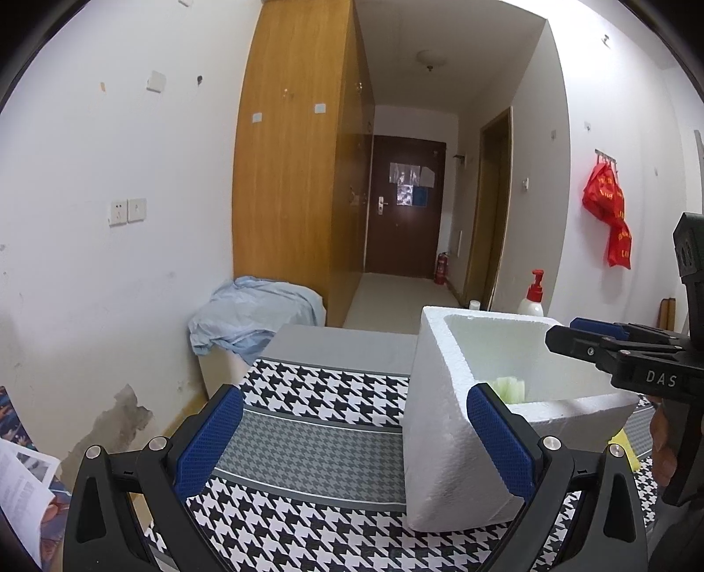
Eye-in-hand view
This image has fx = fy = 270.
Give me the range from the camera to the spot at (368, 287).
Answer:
3.37 m
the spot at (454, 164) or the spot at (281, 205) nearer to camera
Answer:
the spot at (281, 205)
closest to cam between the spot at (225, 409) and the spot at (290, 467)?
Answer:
the spot at (225, 409)
